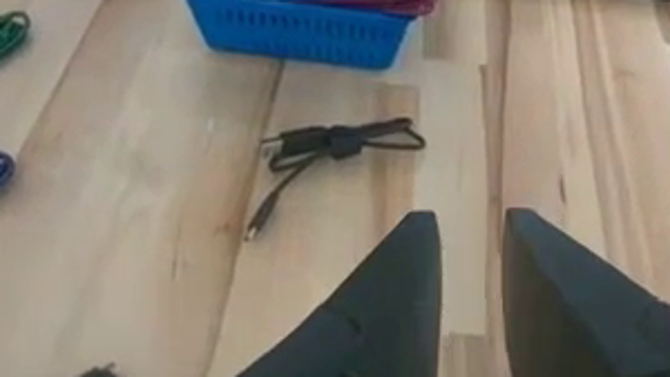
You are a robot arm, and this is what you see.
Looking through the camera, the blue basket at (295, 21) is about 457 millimetres away.
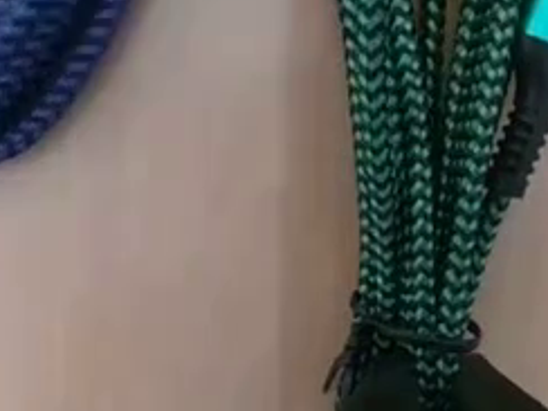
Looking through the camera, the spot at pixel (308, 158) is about 99 millimetres away.
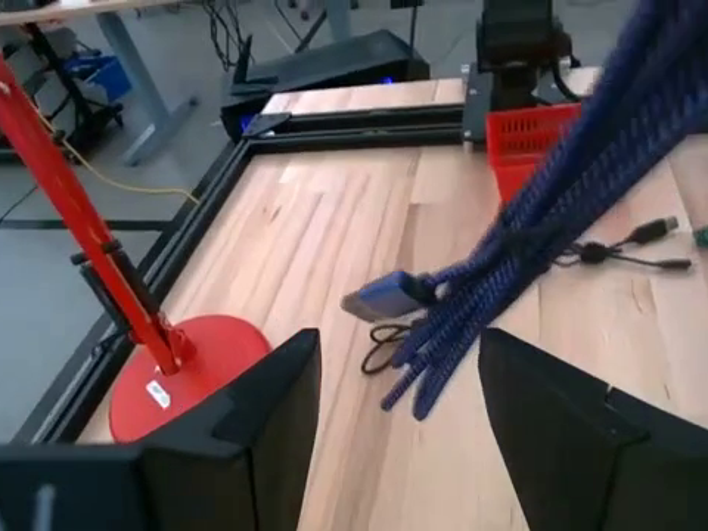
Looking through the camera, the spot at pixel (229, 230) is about 594 millimetres away.
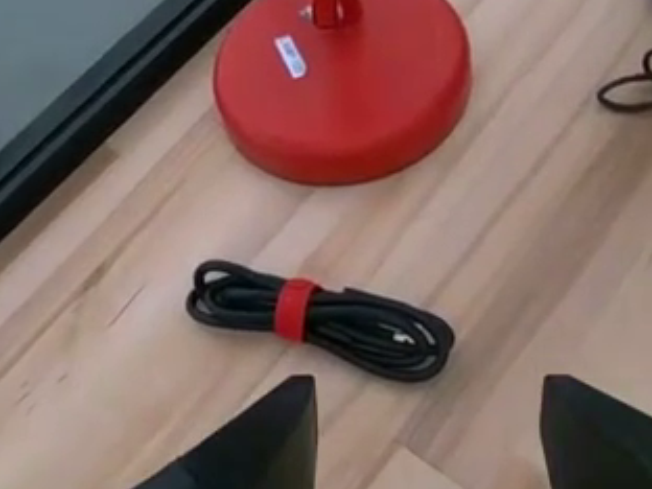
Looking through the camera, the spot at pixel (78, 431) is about 329 millimetres away.
